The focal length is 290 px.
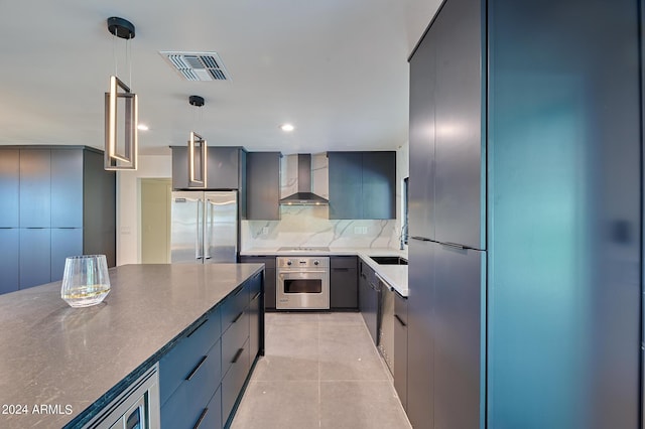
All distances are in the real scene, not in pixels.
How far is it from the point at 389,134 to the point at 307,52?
6.45ft

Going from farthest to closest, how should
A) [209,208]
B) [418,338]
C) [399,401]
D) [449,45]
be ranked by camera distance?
[209,208]
[399,401]
[418,338]
[449,45]

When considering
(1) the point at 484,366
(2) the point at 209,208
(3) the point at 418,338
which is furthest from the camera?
(2) the point at 209,208

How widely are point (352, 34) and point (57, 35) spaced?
161 cm

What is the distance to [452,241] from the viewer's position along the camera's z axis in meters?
1.21

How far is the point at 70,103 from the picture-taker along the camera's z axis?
256 cm

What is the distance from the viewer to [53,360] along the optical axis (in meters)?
0.86

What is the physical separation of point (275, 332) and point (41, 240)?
3765 millimetres

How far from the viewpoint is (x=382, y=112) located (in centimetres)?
275

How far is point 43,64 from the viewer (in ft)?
6.18

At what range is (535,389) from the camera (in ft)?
3.30

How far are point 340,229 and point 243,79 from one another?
3.02 meters

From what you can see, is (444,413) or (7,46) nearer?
(444,413)

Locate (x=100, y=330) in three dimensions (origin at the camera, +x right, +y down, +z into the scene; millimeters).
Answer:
(-834, 437, 1079)

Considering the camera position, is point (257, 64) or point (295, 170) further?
point (295, 170)

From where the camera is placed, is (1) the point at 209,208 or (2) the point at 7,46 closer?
(2) the point at 7,46

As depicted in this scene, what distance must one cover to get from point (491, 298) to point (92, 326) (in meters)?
1.49

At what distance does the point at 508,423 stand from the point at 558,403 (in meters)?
0.20

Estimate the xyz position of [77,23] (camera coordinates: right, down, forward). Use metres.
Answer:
(-1.26, -0.98, 1.48)

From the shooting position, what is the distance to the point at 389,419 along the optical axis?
195cm

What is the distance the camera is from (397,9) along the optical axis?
1402 millimetres

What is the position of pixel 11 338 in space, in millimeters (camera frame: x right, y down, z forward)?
(-1081, 433, 1000)

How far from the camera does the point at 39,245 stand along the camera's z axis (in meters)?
4.19
